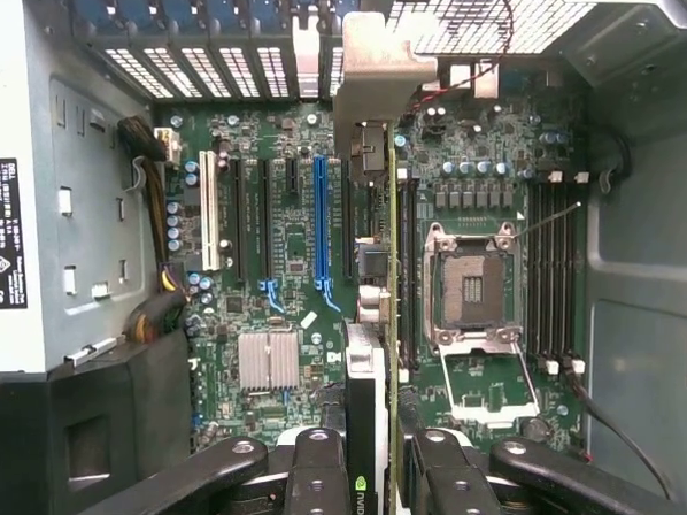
range to point 347,238 = 34.0 centimetres
distance from camera to the CPU socket at 475,285 = 35.0 centimetres
the motherboard at 285,274 range from camera = 34.3 centimetres
the gpu at 365,376 distance from viewpoint = 12.6 centimetres
